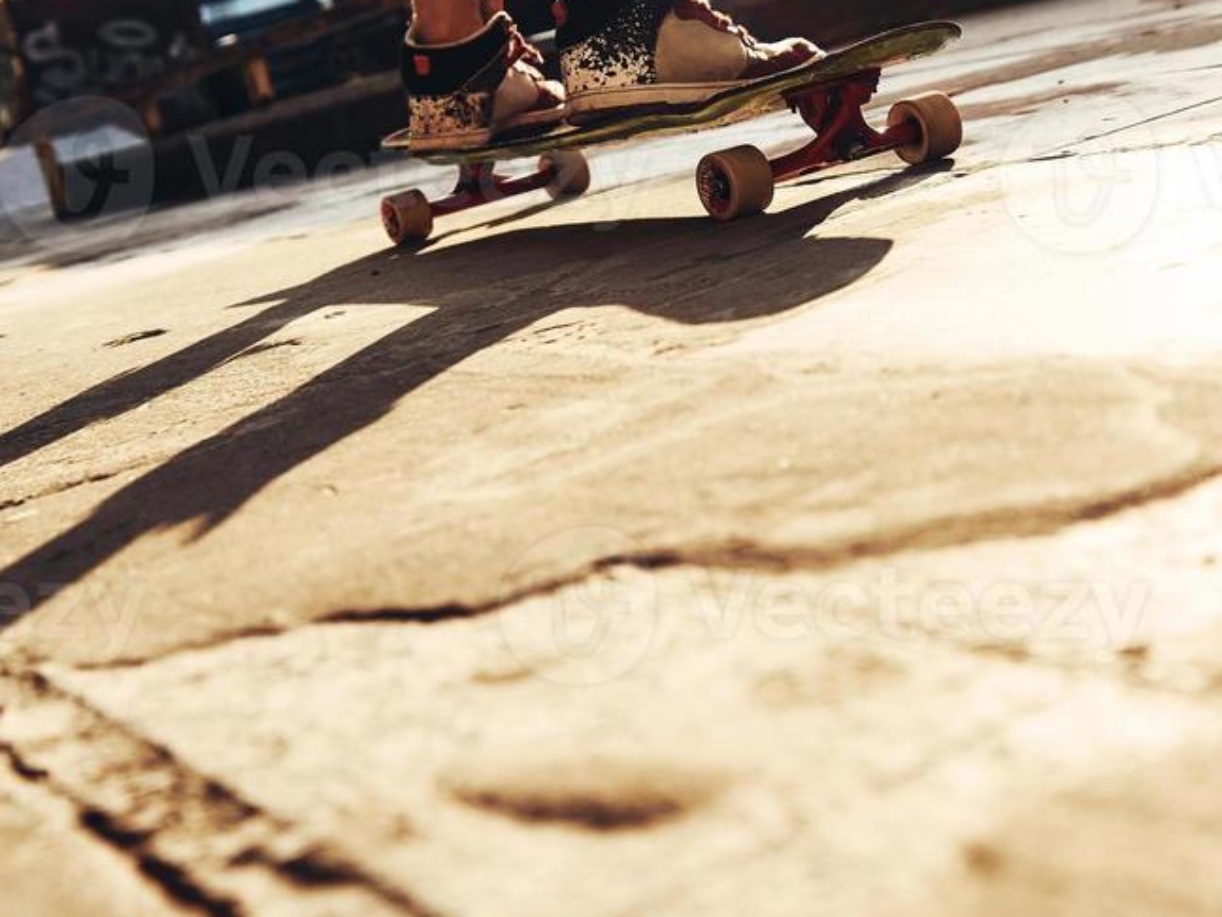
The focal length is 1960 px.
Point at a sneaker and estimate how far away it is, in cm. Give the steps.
Position in the image: (660, 36)
Endpoints: (555, 31), (823, 51)
Size in the image = √((823 - 555)² + (51 - 31)²) = 269 px
Physical size ≈ 26.0 cm
Distance = focal length · physical size / size in the image = 1960 · 26.0 / 269 = 189.4 cm
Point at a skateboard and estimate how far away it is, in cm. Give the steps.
Position in the image: (719, 172)
Endpoints: (381, 206), (941, 95)
Size in the image = √((941 - 381)² + (206 - 95)²) = 571 px
Physical size ≈ 58.0 cm
Distance = focal length · physical size / size in the image = 1960 · 58.0 / 571 = 199.1 cm
